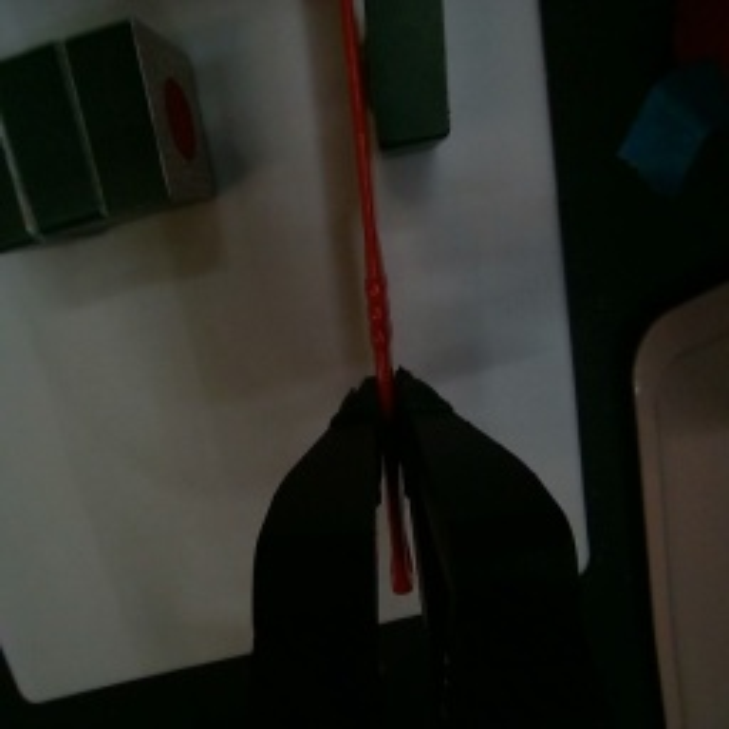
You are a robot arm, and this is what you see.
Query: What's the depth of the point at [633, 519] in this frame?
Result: 19.7 centimeters
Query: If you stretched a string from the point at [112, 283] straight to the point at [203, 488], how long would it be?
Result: 7.7 centimeters
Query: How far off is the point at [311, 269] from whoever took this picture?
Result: 18.1 centimeters
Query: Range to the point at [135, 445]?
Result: 20.0 centimeters
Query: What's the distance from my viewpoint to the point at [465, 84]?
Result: 16.4 centimeters
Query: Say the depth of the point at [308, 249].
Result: 17.9 centimeters
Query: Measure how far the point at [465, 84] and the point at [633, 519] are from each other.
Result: 15.7 centimeters
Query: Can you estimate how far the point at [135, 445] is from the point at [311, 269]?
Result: 10.2 centimeters
